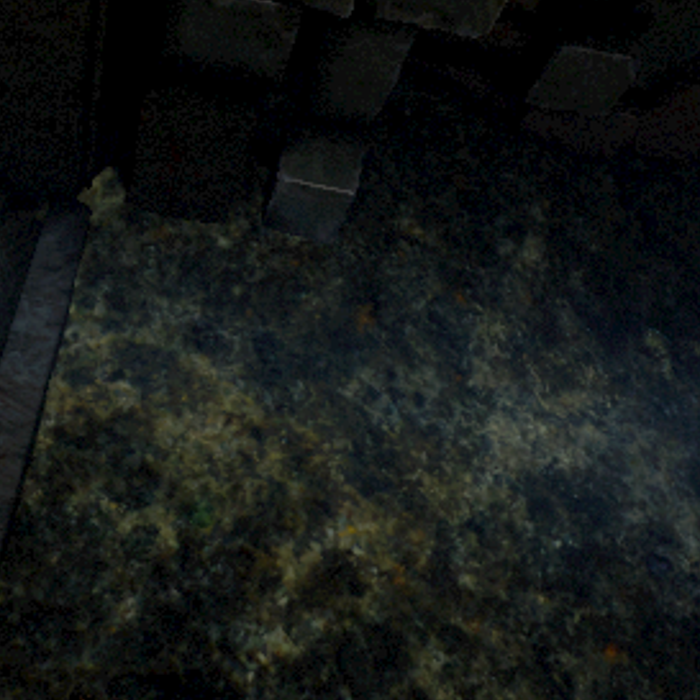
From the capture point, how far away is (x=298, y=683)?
255 centimetres

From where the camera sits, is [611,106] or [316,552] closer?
[316,552]

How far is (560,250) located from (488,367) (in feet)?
2.33

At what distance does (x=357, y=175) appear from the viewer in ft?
9.95

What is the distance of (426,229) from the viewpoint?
343 centimetres

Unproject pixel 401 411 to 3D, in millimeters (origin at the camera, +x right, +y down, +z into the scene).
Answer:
(168, 209, 3120)

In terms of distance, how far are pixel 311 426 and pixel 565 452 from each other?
38.9 inches

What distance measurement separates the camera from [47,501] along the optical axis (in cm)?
258

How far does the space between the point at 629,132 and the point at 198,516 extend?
249 cm

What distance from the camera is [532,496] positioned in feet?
10.3

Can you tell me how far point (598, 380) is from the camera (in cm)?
355

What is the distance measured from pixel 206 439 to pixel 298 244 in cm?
84

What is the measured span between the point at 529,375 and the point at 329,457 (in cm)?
96

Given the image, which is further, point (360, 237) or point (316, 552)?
point (360, 237)

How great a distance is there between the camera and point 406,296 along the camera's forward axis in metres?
3.31

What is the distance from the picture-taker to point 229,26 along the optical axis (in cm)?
257

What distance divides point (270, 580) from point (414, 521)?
0.55 meters

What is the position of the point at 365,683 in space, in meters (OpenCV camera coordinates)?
(0.02, 0.97, 2.61)

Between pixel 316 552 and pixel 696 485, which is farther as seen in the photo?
pixel 696 485

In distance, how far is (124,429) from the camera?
2.77 metres

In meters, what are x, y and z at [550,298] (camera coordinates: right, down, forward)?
(0.82, -0.24, 3.63)
